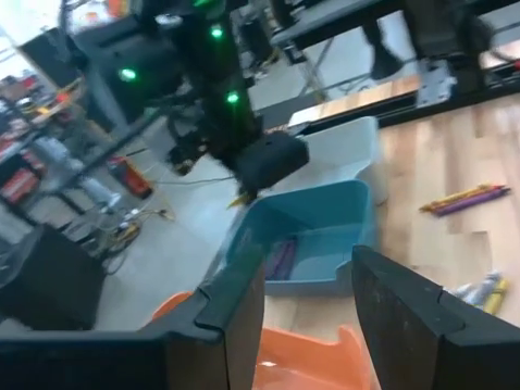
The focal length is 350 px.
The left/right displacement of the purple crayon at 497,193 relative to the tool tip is 26.3 cm right.
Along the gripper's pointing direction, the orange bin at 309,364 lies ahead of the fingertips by 19.5 cm.
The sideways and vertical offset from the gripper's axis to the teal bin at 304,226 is 3.0 cm right and 17.4 cm down.
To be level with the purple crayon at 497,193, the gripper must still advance 31.5 cm.
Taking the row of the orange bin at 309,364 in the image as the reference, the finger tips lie above it.
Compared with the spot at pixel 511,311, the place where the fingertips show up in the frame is higher.
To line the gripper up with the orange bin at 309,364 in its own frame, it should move 2.3 cm right and 23.8 cm down.
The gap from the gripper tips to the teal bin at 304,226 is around 44.5 cm.
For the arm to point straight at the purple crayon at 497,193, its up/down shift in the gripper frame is 8.7 cm down.
